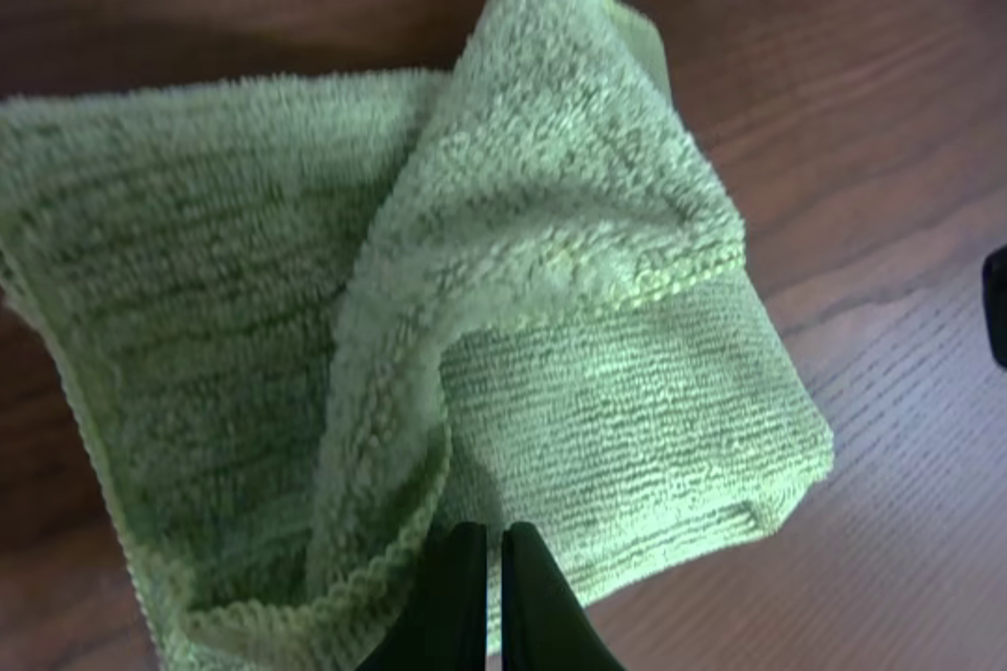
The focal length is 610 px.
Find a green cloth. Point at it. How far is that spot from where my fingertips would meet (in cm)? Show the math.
Where the fingertips would meet: pixel (483, 550), depth ≈ 9.5 cm
Green cloth: pixel (379, 287), depth ≈ 8.3 cm
Ahead = object depth - fingertip depth = 8.3 - 9.5 = -1.2 cm
Right of the fingertips ≈ -1.4 cm
Down from the fingertips ≈ -4.0 cm
Total distance = √(ahead² + right² + down²) = √((-1.2)² + (-1.4)² + (-4.0)²) = 4.4 cm
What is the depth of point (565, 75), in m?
0.099
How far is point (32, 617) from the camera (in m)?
0.109
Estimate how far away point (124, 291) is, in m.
0.081
